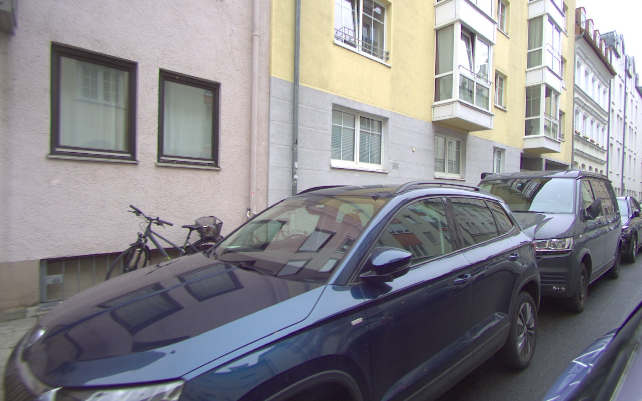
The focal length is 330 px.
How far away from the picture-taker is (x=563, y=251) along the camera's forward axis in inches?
173

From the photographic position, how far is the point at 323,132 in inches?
264

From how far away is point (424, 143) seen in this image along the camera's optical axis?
9.05m

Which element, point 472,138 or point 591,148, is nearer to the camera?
point 472,138

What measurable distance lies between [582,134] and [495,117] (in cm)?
1176

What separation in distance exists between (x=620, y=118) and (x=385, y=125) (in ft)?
103

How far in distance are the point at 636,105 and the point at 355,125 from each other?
41551mm

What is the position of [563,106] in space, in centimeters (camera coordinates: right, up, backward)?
(1268, 446, -1707)

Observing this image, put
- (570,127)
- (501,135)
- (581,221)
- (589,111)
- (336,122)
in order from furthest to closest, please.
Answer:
(589,111) → (570,127) → (501,135) → (336,122) → (581,221)

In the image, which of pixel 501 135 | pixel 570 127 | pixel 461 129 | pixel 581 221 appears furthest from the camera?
pixel 570 127

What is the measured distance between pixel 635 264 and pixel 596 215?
174 inches

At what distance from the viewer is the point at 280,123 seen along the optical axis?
238 inches

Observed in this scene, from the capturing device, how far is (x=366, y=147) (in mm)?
7833

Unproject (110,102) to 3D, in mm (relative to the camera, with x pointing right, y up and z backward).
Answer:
(-2950, 1292, -4743)

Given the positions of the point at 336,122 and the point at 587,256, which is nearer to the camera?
the point at 587,256

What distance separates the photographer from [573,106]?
1826 cm

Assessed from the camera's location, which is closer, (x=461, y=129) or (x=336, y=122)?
(x=336, y=122)

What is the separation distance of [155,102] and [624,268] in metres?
8.97

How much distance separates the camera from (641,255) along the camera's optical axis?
8.31m

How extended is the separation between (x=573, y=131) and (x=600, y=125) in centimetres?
806

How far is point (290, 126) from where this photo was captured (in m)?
6.19

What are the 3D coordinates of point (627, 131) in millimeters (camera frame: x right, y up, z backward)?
(28210, 5701, -30095)

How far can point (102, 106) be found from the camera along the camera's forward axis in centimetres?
465
